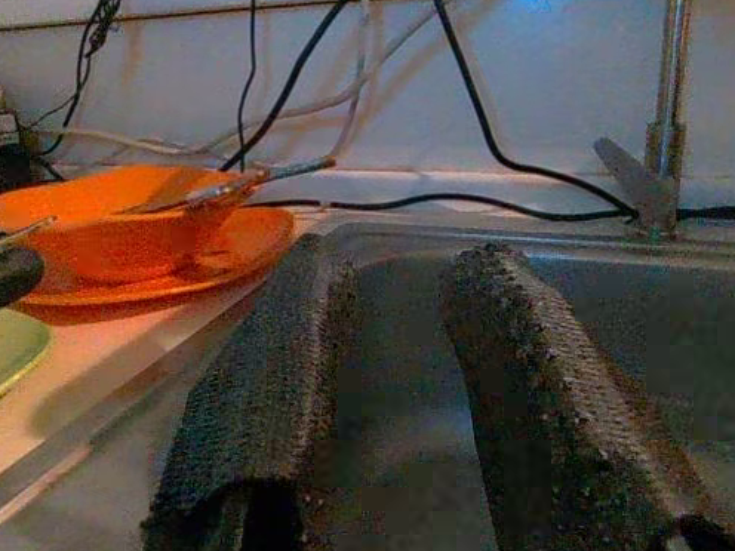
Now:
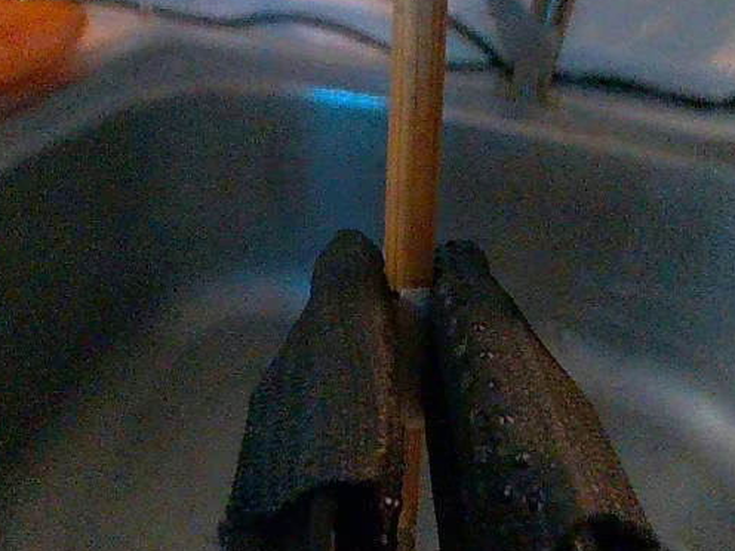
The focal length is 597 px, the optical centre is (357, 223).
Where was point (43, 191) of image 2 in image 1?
hidden
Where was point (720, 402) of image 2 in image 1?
out of view
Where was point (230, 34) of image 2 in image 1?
[392, 216]
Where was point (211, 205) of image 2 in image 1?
[394, 355]
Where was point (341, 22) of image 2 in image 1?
[481, 195]
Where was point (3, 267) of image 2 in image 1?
hidden
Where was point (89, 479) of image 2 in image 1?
out of view
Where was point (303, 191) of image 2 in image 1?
hidden
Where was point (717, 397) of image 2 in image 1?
out of view
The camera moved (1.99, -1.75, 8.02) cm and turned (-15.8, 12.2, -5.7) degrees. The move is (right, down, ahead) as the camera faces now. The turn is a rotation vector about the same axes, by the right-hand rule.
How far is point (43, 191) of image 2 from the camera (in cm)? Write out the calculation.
In image 1: hidden, so can't triangulate
Depth by eye: about 27.8 cm
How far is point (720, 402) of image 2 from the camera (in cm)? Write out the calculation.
In image 1: out of view, so can't triangulate
Depth by eye: about 38.2 cm
